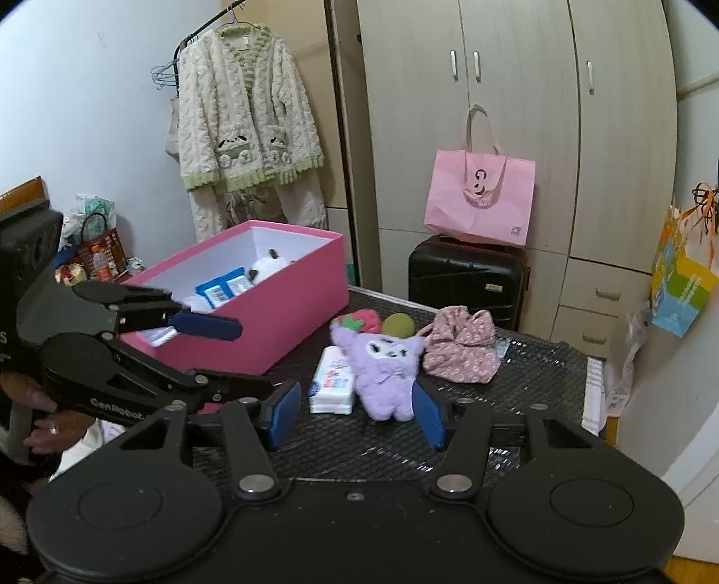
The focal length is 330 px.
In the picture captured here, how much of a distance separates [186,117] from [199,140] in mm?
105

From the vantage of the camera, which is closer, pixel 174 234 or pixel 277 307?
pixel 277 307

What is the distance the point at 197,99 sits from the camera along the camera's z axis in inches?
33.28

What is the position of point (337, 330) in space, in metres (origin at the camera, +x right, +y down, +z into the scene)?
(-0.017, 0.020, 0.357)

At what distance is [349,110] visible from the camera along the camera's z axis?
3.825 feet

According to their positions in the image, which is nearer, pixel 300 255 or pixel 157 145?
pixel 300 255

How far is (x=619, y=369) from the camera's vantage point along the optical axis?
85.7 centimetres

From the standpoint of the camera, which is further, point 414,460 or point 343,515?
point 414,460

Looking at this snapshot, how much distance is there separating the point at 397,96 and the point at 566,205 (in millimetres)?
649

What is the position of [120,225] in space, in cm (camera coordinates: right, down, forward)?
(-110.9, -41.2, 127.5)

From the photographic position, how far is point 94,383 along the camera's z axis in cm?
11.9

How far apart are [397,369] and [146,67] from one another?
1.752m

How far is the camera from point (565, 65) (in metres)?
0.622

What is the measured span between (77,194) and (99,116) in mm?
374

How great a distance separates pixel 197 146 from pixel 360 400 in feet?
3.252

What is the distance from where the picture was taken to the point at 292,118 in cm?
110.6

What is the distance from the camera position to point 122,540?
34mm

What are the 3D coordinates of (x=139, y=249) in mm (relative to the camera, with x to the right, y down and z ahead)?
(-1055, -310, 1392)

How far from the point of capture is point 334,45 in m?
0.731

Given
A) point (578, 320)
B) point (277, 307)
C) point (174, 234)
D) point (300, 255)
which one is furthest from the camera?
point (174, 234)

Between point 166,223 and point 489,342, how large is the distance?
5.406ft

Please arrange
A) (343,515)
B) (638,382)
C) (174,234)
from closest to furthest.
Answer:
(343,515), (638,382), (174,234)

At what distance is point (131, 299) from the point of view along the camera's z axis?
0.207 meters
